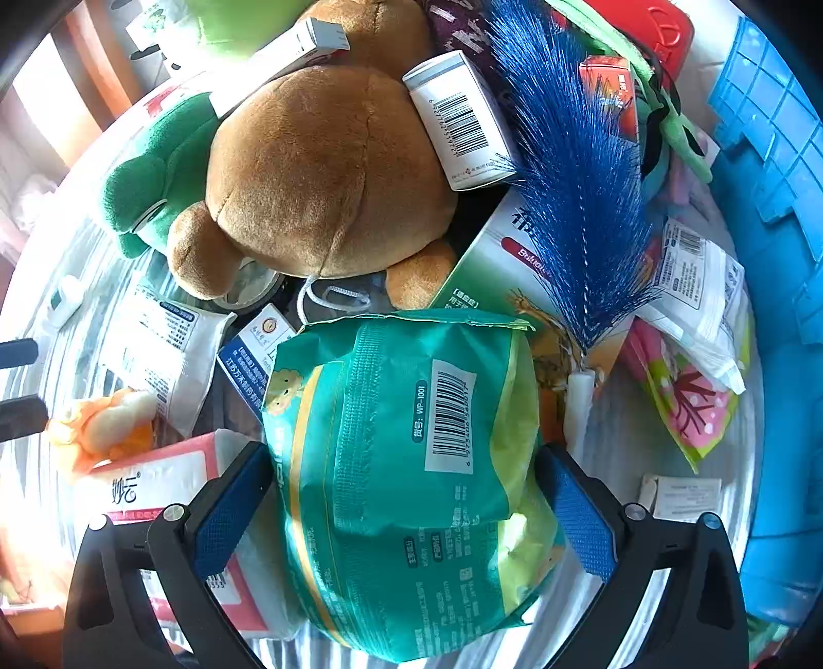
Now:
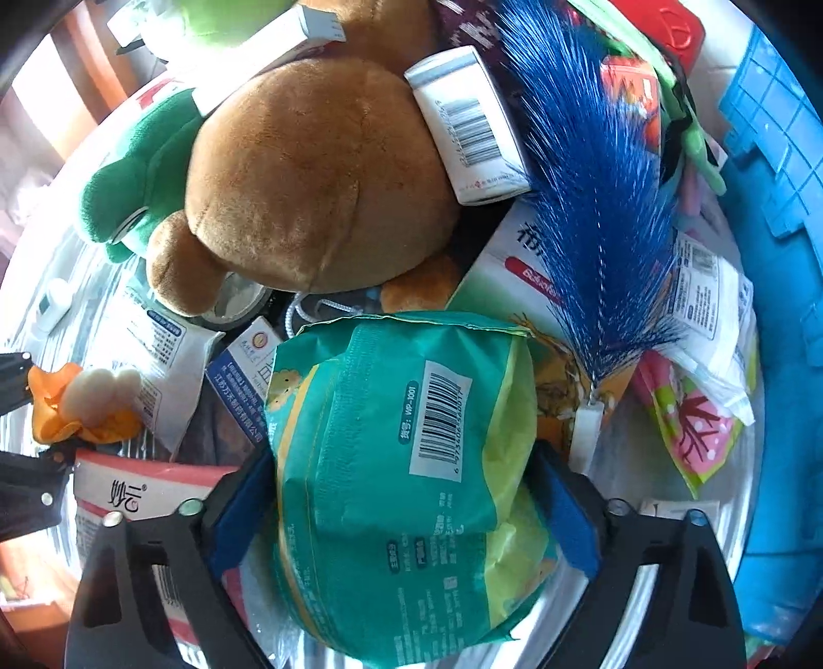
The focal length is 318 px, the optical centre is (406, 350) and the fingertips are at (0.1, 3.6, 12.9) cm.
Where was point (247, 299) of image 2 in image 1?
[258, 289]
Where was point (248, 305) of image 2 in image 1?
[260, 293]
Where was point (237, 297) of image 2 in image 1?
[248, 288]
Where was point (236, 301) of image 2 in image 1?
[248, 291]
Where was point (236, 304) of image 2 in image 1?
[248, 293]
